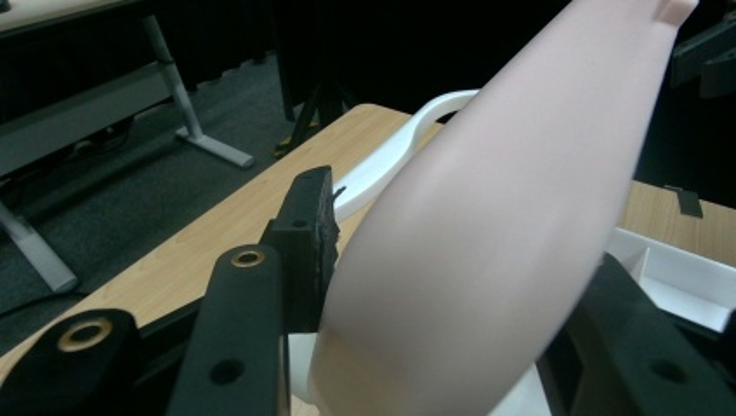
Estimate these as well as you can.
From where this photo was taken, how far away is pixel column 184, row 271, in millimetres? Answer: 405mm.
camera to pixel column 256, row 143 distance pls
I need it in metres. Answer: 1.794m.
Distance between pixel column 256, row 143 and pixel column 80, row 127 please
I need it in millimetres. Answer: 673mm.
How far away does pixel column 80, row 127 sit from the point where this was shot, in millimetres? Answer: 1426mm.
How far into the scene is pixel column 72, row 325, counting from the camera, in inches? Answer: 2.5in.
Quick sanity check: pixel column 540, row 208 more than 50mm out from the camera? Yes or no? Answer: Yes.
